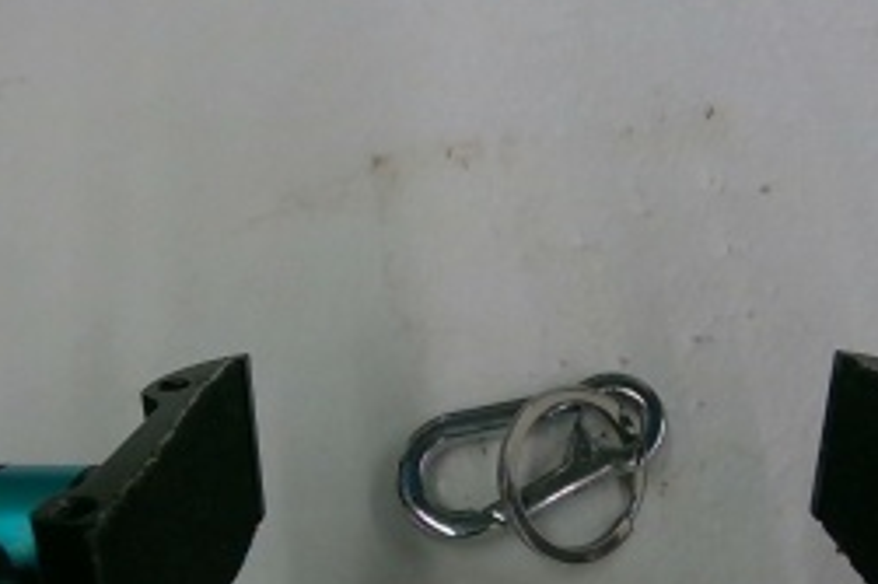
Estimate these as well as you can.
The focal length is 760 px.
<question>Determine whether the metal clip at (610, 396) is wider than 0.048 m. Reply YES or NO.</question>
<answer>NO</answer>
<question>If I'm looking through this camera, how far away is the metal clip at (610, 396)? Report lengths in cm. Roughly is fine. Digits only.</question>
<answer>13</answer>
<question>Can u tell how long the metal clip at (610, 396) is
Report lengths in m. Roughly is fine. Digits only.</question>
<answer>0.04</answer>
